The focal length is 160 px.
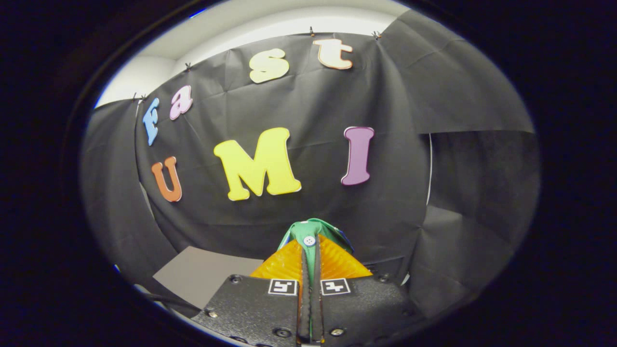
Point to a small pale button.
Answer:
[309, 240]

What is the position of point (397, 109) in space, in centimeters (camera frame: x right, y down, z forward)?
(36.4, -32.3, 53.4)

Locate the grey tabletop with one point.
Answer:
(203, 277)

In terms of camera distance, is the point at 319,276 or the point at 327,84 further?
the point at 327,84

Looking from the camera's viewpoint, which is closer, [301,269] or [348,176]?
[301,269]

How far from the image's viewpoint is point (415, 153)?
1.850 feet

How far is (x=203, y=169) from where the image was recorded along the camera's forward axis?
2.048 ft

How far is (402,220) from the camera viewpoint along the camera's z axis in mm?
629

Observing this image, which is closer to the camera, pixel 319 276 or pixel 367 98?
pixel 319 276

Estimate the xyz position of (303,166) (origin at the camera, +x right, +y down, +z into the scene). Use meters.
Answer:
(-0.038, -0.041, 0.629)

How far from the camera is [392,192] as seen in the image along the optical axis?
62.7 cm

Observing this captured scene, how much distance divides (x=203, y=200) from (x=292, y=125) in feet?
2.061

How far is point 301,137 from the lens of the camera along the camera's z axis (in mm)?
597

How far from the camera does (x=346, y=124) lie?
0.588 meters

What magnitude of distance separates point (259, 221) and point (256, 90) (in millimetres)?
692

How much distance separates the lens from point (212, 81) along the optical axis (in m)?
0.519

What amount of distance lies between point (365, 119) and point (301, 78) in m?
0.339

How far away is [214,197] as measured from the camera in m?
0.657

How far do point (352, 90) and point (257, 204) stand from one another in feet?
2.337
